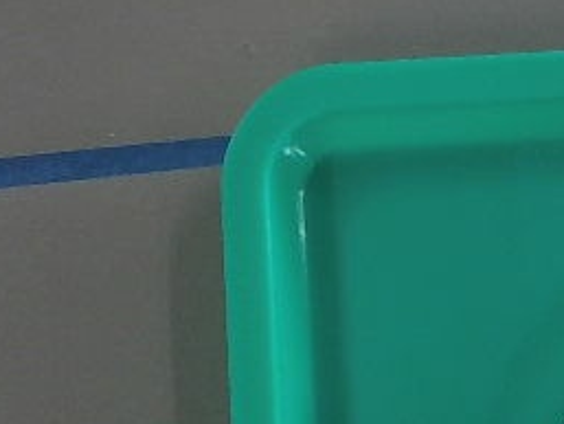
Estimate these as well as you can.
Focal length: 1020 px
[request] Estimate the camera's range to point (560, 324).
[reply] 32.9 centimeters
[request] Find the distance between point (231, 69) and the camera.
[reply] 33.7 centimeters
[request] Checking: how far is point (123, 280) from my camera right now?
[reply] 33.5 centimeters
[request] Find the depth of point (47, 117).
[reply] 33.8 centimeters
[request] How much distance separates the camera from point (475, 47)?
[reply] 33.7 centimeters
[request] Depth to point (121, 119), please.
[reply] 33.7 centimeters
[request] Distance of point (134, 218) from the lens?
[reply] 33.6 centimeters
